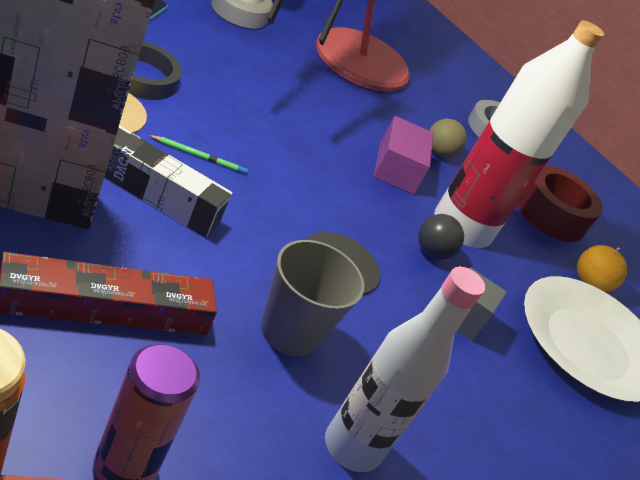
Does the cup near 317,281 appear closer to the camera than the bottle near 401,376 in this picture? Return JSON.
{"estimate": false}

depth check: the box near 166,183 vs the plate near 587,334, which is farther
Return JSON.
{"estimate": "plate"}

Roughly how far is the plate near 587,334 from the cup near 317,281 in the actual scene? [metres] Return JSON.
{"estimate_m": 0.394}

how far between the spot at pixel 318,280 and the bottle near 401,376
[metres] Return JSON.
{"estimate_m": 0.205}

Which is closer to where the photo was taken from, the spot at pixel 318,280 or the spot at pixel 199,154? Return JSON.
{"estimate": "spot at pixel 318,280"}

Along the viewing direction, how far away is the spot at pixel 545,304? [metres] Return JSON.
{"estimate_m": 1.093}

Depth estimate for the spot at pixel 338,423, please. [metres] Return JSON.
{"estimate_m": 0.797}

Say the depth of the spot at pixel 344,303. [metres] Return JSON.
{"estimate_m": 0.878}

